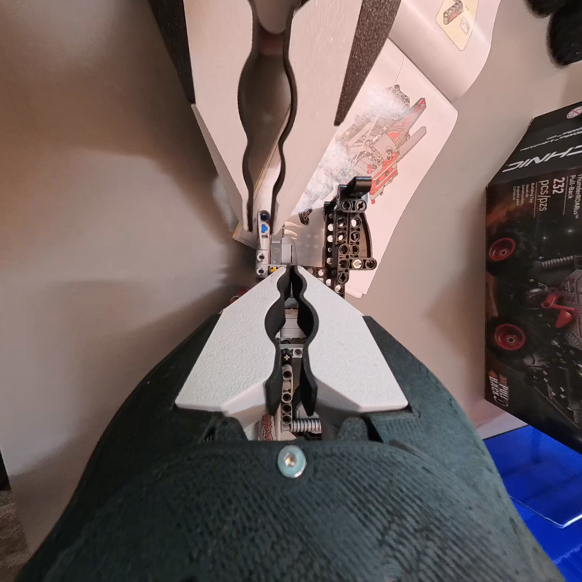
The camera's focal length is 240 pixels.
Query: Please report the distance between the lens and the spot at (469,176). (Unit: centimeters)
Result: 24.4 centimeters
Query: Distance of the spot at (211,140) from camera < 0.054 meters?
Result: no
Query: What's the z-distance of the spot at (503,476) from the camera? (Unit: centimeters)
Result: 27.3 centimeters
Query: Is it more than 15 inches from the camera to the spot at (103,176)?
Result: no
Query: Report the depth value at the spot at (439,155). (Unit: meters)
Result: 0.230 meters
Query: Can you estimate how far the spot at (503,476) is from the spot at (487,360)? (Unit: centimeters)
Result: 12.5 centimeters
